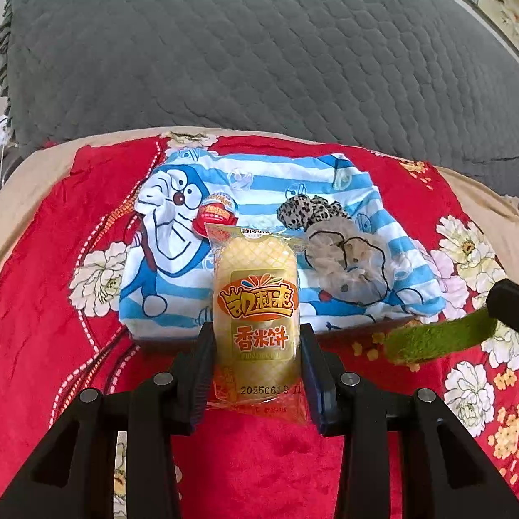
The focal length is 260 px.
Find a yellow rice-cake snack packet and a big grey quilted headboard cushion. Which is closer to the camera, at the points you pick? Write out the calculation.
Yellow rice-cake snack packet: at (255, 290), depth ≈ 11.5 cm
Big grey quilted headboard cushion: at (384, 65), depth ≈ 42.4 cm
Compare the depths: 11.5 < 42.4
Closer: yellow rice-cake snack packet
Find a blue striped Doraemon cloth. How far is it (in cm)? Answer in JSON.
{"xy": [167, 281], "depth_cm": 27.1}
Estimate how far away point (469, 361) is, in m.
0.238
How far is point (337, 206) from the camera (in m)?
0.318
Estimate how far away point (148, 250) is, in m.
0.249
